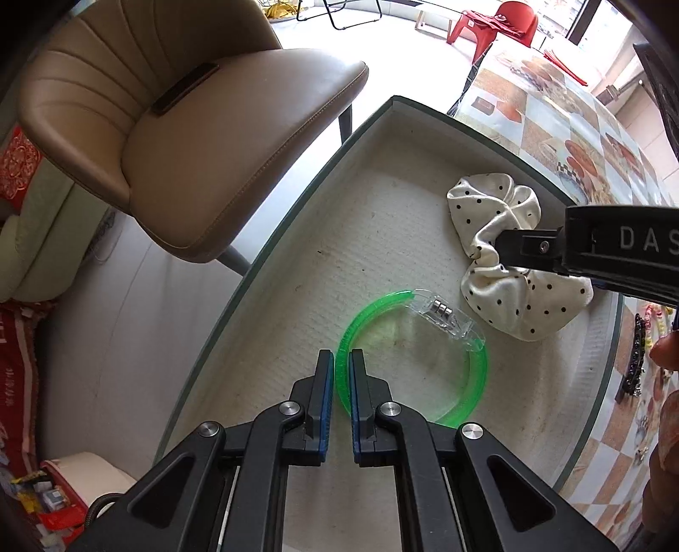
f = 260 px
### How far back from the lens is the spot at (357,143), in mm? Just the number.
122

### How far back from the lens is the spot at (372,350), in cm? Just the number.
12.8

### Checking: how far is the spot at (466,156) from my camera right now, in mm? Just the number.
139

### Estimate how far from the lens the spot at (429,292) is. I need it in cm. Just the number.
13.2

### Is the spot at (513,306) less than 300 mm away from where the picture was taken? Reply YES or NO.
YES.

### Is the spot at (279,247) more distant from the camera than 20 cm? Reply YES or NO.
NO.

